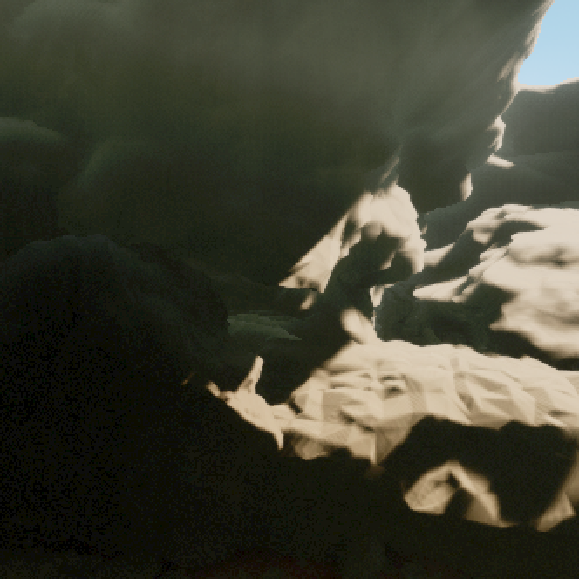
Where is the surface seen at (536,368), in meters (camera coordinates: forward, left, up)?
(20.53, -9.14, -2.95)

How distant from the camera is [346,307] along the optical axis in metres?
22.8

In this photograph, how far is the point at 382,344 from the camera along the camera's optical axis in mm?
23093

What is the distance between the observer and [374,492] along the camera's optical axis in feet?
56.1

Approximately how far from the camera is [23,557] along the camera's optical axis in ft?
55.0

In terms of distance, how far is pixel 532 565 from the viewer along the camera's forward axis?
1675 centimetres

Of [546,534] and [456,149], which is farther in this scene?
[456,149]

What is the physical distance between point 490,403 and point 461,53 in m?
19.4

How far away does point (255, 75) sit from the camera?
2348 cm

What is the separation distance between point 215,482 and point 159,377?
158 inches

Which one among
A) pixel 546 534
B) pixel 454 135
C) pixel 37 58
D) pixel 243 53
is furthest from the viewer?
pixel 454 135

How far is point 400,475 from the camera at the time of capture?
17.3 metres

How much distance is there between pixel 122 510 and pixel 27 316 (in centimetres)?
661

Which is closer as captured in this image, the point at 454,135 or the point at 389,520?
the point at 389,520

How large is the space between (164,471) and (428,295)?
2008 centimetres

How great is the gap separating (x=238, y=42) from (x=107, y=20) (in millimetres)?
6261

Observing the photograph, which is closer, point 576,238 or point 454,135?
point 576,238

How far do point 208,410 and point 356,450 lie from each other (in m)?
4.79

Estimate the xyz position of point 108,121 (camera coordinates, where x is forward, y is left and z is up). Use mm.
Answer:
(23867, 7685, 7166)

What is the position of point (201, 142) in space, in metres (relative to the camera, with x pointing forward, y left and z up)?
(21.25, 3.35, 5.60)

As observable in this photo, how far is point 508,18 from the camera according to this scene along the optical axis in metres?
27.8

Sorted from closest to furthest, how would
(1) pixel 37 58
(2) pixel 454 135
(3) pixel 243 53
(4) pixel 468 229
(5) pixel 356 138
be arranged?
(5) pixel 356 138, (3) pixel 243 53, (1) pixel 37 58, (2) pixel 454 135, (4) pixel 468 229

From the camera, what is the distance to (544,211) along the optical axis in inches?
1373
